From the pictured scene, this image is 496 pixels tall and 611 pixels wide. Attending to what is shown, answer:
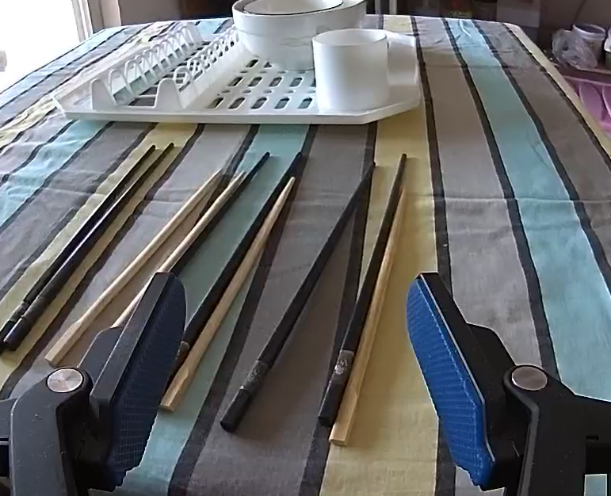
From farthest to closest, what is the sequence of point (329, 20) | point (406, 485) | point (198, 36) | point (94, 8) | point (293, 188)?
point (94, 8) > point (198, 36) > point (329, 20) > point (293, 188) > point (406, 485)

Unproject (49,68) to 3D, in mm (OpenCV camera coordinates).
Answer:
(-387, -256, 624)

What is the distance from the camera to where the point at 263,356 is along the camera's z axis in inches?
8.94

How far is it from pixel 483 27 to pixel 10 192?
67.6cm

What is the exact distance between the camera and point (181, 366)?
225mm

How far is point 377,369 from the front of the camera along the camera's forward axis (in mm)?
221

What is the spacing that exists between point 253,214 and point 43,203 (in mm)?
170

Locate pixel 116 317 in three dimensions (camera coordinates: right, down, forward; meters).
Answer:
(-0.101, 0.040, 0.249)

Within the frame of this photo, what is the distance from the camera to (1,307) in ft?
0.826

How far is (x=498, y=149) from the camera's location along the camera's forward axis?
371 mm

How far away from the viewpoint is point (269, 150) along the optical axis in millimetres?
385

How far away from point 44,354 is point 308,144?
0.846ft

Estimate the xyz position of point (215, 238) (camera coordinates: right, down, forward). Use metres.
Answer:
(-0.055, -0.005, 0.300)

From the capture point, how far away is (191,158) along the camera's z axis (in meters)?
0.382

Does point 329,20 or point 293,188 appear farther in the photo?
point 329,20

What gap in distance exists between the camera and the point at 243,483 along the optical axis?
0.177 meters

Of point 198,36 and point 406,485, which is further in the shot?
point 198,36

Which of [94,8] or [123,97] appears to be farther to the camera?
[94,8]

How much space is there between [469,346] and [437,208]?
0.768 feet

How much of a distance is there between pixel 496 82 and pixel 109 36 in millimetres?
649

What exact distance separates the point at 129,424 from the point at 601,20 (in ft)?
6.328

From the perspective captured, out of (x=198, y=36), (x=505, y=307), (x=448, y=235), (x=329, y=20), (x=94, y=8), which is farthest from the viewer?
(x=94, y=8)

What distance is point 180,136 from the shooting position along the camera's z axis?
0.416 meters
